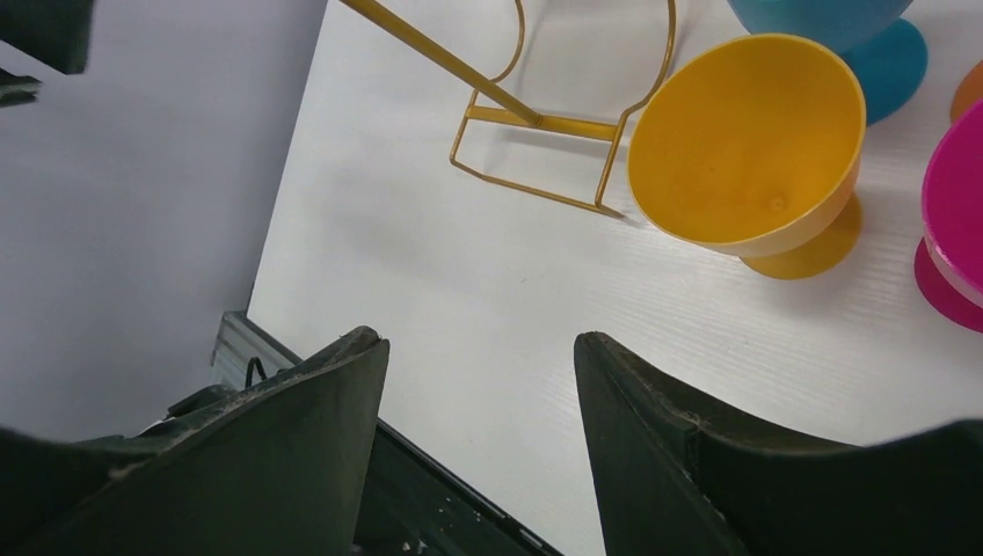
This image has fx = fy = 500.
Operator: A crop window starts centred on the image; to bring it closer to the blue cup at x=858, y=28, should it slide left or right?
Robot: right
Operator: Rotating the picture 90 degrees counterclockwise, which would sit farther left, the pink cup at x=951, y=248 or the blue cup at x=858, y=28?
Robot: the blue cup
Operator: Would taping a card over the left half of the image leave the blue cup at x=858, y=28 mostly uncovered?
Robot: yes
